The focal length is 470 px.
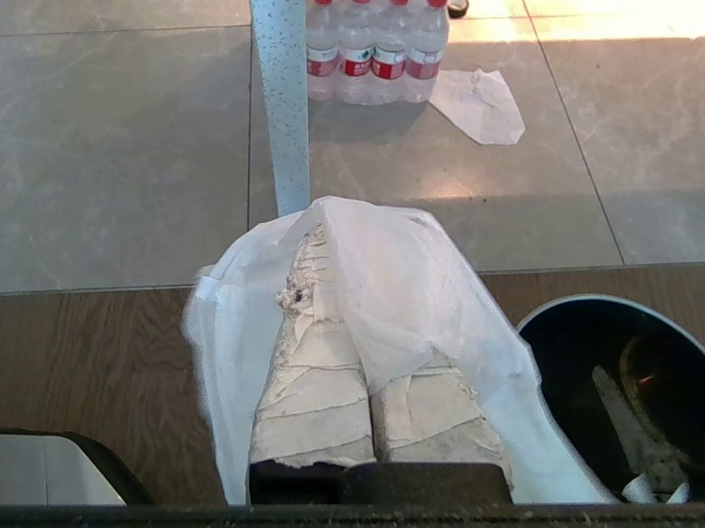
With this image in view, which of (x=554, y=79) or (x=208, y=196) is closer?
(x=208, y=196)

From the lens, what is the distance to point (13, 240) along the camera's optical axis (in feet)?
2.435

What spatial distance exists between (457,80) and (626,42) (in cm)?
40.8

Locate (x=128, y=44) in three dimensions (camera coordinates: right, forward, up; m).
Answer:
(-0.479, 0.966, 0.469)

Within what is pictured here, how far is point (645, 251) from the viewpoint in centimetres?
84.1

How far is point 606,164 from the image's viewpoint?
3.010ft

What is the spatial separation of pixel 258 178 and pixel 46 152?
40.1cm

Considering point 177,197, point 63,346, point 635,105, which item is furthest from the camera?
point 635,105

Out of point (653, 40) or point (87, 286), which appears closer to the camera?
point (87, 286)

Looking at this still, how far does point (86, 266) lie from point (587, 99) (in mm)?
996

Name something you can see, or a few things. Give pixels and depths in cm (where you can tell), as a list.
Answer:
- loose sheet (479,103): 96.4 cm
- bag (424,292)
- bin (645,402)
- dark wood floor (19,358): 65.9 cm

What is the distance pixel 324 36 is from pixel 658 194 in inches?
25.86

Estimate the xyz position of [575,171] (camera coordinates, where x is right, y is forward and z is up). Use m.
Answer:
(0.402, 0.904, 0.169)

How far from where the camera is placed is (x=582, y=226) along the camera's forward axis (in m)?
0.850

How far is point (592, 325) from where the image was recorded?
1.610 feet

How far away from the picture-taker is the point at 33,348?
0.668 metres

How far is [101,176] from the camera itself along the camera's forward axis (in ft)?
2.663

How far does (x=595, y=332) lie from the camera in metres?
0.498
